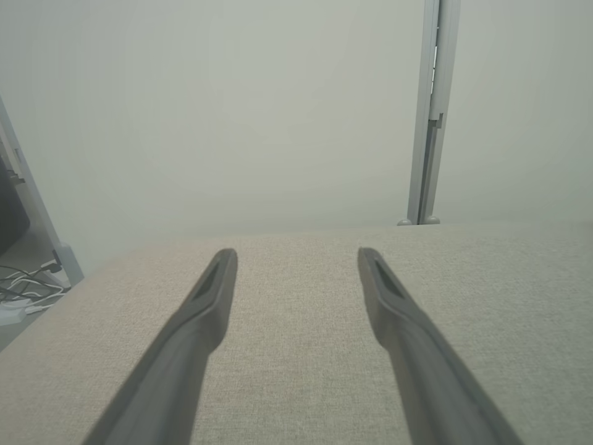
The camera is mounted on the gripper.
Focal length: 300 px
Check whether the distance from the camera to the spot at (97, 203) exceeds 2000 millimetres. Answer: no
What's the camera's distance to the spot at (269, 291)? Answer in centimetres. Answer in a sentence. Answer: The spot at (269, 291) lies at roughly 33.3 centimetres from the camera.
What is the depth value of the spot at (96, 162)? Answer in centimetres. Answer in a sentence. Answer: Looking through the camera, the spot at (96, 162) is about 72.5 centimetres away.
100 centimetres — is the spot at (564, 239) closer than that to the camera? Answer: yes
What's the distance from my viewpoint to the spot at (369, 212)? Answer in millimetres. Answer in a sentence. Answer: From where the picture was taken, the spot at (369, 212) is about 777 millimetres away.
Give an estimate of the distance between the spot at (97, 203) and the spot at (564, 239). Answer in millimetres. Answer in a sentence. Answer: A straight line from the spot at (97, 203) to the spot at (564, 239) would be 945 millimetres long.
